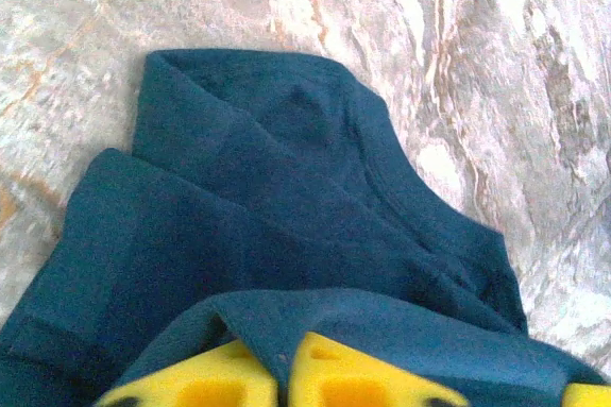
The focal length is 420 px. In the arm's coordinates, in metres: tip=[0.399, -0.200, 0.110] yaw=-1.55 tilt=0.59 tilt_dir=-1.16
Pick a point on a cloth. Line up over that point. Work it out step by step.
Cloth: at (267, 215)
Spot straight below the gripper: (170, 247)
Offset right in the image ≈ 0.045 m
Offset up in the image ≈ 0.006 m
Image right, in the arm's axes = (cos(yaw), sin(yaw)) = (cos(-1.55), sin(-1.55)) = (0.021, -1.000)
Image up, in the arm's axes = (-sin(yaw), cos(yaw)) = (1.000, 0.021)
Move = offset right × image right + offset up × image up = 0.045 × (0.021, -1.000) + 0.006 × (1.000, 0.021) = (0.007, -0.045) m
Goal = tip + move = (0.399, -0.200) + (0.007, -0.045) = (0.406, -0.245) m
Length of the move = √(0.007² + (-0.045)²) = 0.046 m
Lined up before the move (within 0.02 m)? 0.046 ≥ 0.02, so no
